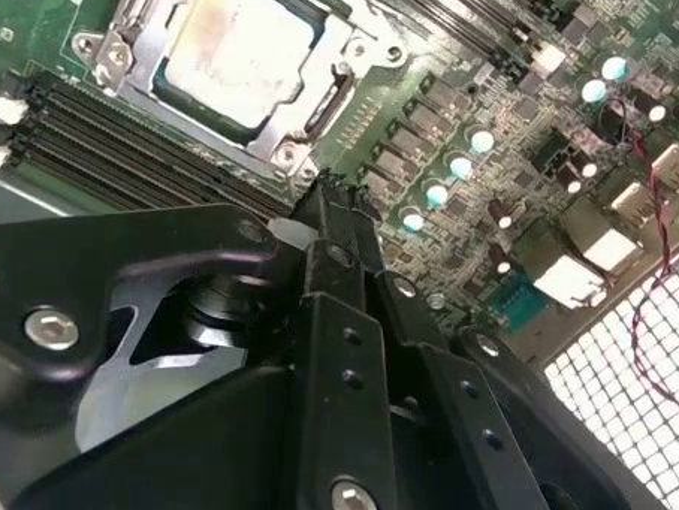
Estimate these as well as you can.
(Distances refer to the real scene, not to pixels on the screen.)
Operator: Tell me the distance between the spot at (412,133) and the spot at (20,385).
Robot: 179 millimetres
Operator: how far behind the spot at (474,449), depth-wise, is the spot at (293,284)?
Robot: 34 millimetres
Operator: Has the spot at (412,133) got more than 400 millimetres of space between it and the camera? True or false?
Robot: False
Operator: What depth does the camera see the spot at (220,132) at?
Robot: 218 millimetres
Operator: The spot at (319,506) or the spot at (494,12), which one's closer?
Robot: The spot at (319,506)
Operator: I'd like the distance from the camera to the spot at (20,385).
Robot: 62 millimetres
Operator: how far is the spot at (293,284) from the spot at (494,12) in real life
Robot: 138 millimetres
